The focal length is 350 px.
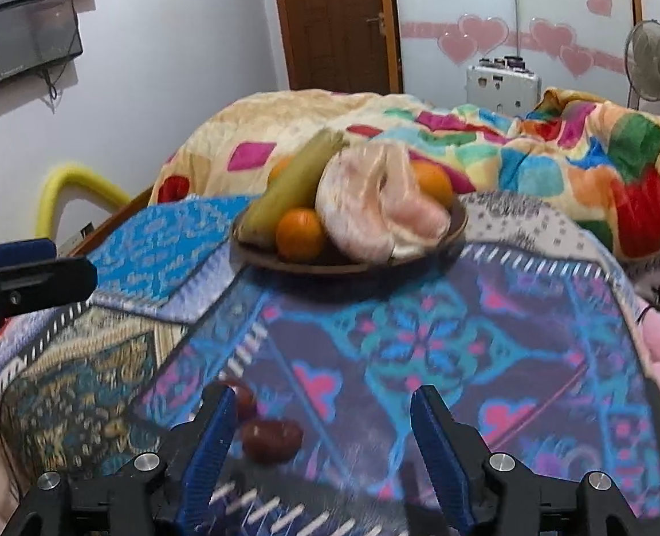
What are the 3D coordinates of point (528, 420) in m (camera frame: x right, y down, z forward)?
(0.092, 0.067, 0.133)

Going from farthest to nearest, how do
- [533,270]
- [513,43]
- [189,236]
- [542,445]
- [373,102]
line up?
[513,43]
[373,102]
[189,236]
[533,270]
[542,445]

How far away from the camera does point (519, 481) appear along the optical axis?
6.0 cm

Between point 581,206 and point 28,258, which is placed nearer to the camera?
point 28,258

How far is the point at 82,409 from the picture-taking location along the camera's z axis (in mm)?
157

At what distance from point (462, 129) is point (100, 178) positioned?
1.30 meters

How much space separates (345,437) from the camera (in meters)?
0.14

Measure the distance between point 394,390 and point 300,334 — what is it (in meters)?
0.07

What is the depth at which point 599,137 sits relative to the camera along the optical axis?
1.825 feet

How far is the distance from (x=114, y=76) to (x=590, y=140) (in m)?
1.69

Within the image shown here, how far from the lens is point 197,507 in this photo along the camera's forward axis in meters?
0.07

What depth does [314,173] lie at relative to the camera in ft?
0.84

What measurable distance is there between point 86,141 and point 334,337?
1443mm

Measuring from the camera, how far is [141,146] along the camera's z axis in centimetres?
141.4

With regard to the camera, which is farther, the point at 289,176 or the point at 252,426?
the point at 289,176

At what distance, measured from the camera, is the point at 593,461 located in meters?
0.11

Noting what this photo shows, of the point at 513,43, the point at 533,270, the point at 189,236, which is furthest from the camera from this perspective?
the point at 513,43

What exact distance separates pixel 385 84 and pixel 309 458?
2.72m

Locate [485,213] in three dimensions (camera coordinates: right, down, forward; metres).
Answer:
(0.141, -0.052, 0.300)

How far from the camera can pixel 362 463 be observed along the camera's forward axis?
0.13m

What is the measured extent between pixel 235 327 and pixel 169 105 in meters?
1.77

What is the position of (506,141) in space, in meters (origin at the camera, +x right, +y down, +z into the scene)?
(0.348, -0.259, 0.614)

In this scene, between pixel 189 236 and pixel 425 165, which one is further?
pixel 189 236
